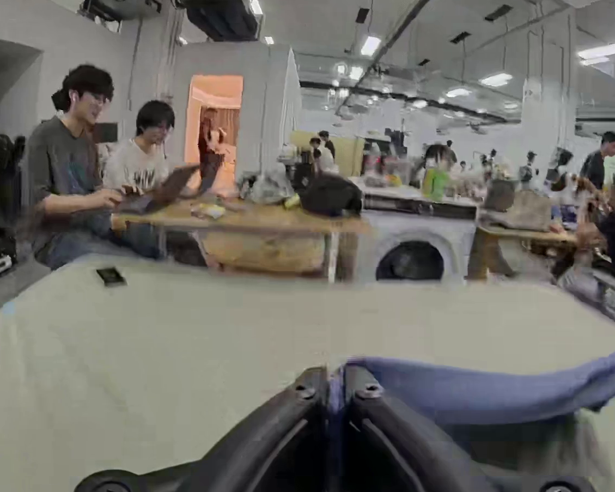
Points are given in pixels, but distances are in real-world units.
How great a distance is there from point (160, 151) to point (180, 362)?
147.9 cm

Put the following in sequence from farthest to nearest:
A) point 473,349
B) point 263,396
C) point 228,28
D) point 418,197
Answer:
point 228,28 → point 418,197 → point 473,349 → point 263,396

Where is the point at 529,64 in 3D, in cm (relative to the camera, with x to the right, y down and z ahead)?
(472.5, -390.8, 475.3)

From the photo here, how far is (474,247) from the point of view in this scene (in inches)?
57.35

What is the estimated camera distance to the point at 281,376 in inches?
22.36

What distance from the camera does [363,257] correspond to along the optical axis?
142.2 cm

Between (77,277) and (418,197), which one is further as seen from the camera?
(418,197)

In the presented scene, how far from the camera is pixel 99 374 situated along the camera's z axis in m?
0.475

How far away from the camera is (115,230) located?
48.72 inches

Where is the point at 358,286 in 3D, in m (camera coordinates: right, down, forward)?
(0.171, 0.138, 1.028)

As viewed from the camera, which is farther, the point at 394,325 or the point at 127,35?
the point at 127,35

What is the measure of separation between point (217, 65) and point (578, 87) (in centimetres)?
782.2

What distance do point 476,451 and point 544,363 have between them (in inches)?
15.84

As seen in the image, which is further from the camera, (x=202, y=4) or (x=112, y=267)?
(x=202, y=4)

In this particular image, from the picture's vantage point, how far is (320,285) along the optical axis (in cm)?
102.5

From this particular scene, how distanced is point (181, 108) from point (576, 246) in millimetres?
6556

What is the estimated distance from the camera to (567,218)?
5.359 ft

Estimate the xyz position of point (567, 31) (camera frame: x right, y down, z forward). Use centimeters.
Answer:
(552.4, -461.1, 395.2)

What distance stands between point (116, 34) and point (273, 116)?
358.9 centimetres

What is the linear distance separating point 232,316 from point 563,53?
787.5 cm

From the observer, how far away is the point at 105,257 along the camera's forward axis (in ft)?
3.238

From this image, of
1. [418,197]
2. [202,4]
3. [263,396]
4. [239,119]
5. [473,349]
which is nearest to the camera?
[263,396]

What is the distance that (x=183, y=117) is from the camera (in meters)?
5.669
